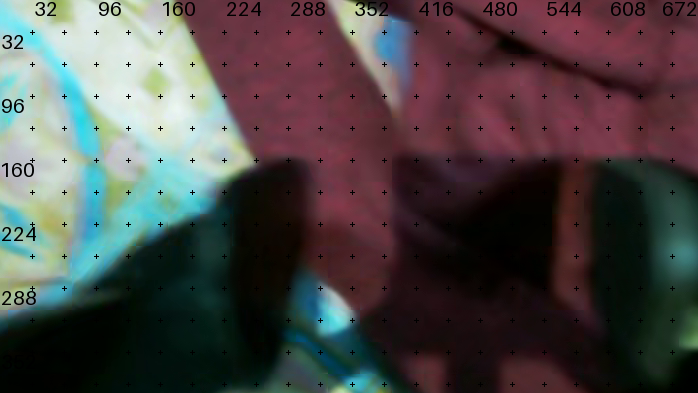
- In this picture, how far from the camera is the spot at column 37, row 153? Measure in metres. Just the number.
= 0.168
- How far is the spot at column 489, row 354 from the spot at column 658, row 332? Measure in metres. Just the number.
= 0.050
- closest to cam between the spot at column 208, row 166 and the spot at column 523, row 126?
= spot at column 523, row 126
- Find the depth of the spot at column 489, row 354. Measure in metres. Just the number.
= 0.113
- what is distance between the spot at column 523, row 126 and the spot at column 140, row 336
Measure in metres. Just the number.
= 0.079
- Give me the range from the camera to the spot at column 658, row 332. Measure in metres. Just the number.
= 0.068
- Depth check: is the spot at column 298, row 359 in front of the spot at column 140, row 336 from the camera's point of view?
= No
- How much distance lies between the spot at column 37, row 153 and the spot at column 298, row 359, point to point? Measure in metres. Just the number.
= 0.091
